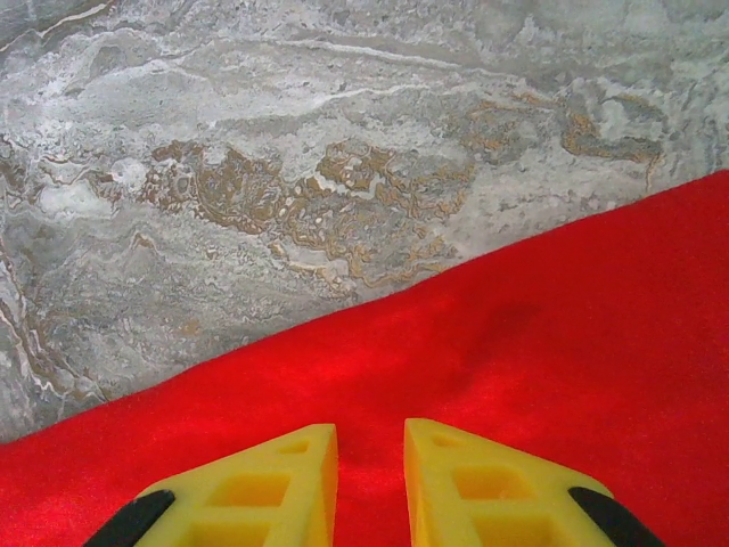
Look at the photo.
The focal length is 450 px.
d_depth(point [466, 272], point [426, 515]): 6.1 cm.
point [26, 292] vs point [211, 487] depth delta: 12.2 cm.
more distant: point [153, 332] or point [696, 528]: Point [153, 332].
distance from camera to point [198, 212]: 16.2 cm.
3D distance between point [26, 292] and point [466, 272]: 18.4 cm.
